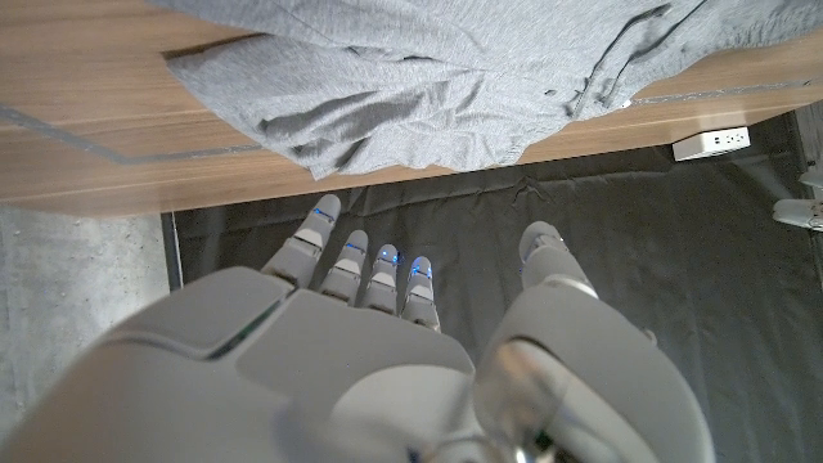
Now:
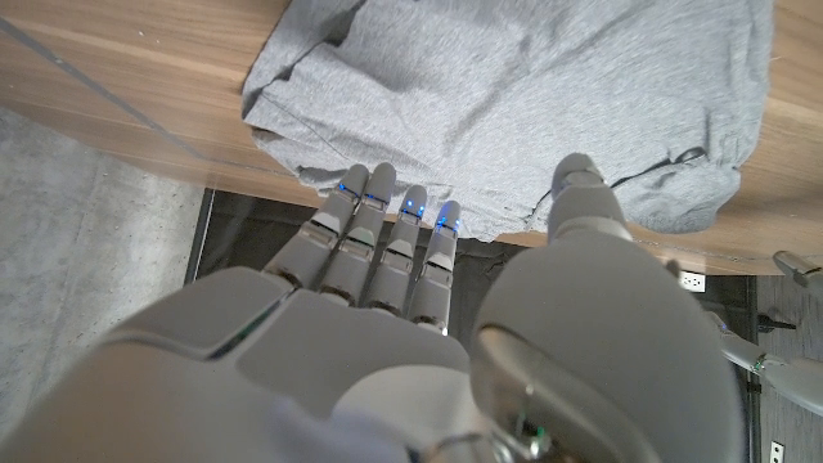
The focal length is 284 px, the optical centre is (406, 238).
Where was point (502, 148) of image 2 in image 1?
out of view
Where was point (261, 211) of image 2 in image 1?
[238, 219]
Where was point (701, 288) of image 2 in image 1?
[746, 143]
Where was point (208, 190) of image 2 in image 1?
[166, 216]
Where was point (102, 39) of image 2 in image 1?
out of view
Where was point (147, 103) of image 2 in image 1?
out of view
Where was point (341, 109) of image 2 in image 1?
out of view
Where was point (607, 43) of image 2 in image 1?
out of view
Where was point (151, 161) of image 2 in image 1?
[70, 196]
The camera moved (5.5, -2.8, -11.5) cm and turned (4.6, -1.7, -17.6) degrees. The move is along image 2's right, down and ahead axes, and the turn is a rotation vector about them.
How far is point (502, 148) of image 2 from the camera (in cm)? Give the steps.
Same point in image 1: out of view, so can't triangulate
Depth by eye ≈ 28.9 cm
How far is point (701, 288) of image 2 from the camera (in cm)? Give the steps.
Same point in image 1: (746, 143)
Lens distortion: small
Corrected for the turn = (746, 143) rotated by (-4.6, 1.7, 17.6) degrees = (774, 275)
Parallax in x = 774 - 701 = 73 px
Pixels from centre = 774 - 406 = 368 px
Depth = (focal length × move right - pixels from centre × move ahead) / parallax = (284 × 5.5 - 368 × (-11.5)) / 73 = (1562 - (-4232)) / 73 = 5794 / 73 = 79.4 cm
